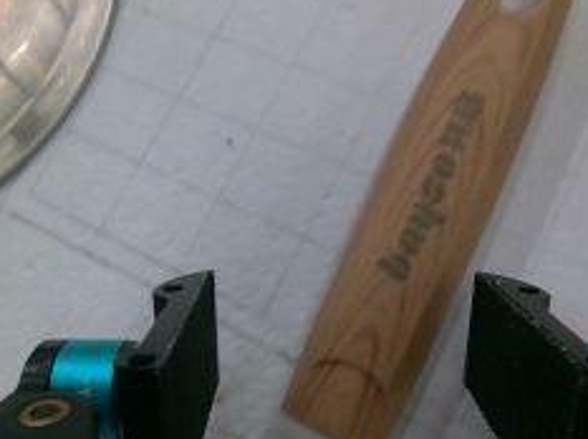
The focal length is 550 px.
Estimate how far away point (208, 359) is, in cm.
10.0
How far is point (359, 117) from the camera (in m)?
0.13
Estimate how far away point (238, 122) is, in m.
0.14
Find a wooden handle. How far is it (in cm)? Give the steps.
Position in the image: (407, 256)
Edge pixels: (376, 179), (482, 225)
Size in the image = sqrt((482 - 376)**2 + (225 - 179)**2) = 116 px
Physical size ~ 2.2 cm
Depth = focal length * physical size / size in the image = 550 * 2.2 / 116 = 10.4 cm
